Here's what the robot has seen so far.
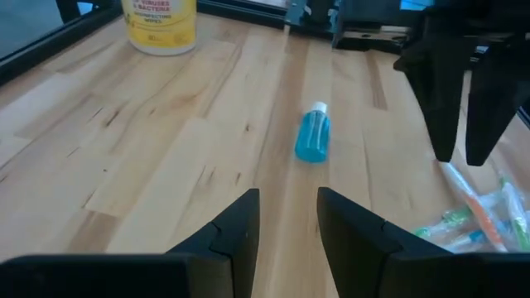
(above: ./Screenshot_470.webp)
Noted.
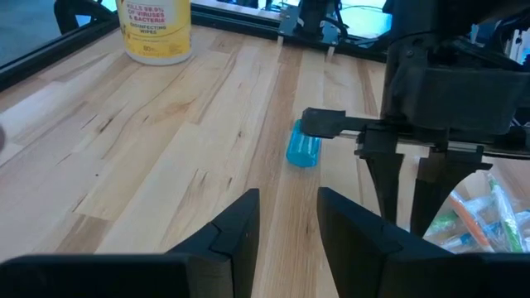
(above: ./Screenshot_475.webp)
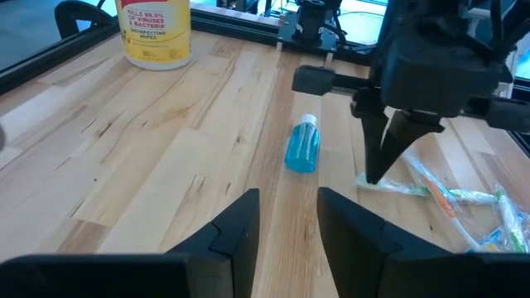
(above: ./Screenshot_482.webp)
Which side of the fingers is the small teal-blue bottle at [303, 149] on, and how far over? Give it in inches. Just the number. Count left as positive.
-1.2
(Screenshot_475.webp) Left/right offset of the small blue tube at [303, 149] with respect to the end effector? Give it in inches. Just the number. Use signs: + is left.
-1.2
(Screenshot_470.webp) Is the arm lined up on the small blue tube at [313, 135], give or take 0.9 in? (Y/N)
N
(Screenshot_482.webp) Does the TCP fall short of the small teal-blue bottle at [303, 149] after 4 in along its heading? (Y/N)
Y
